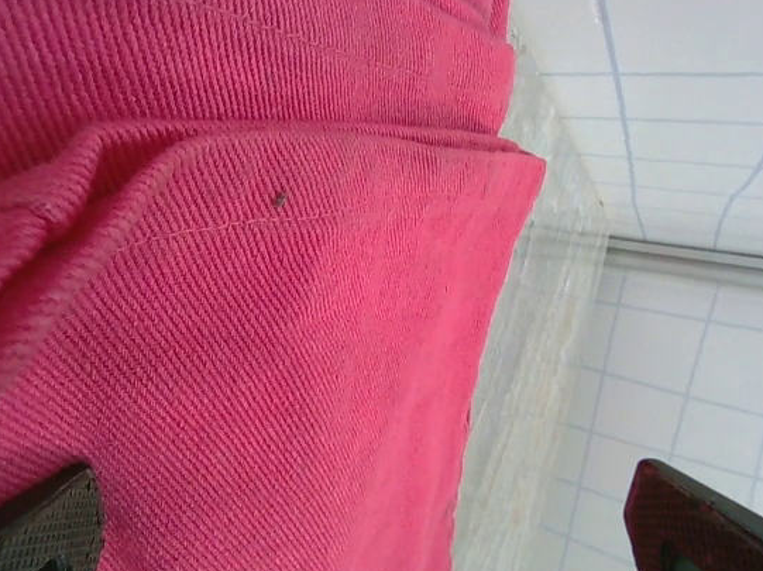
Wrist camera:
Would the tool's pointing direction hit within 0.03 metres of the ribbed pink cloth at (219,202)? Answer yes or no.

No.

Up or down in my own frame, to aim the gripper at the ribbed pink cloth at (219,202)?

Up.

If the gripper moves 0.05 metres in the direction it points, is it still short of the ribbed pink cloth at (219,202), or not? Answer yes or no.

No.

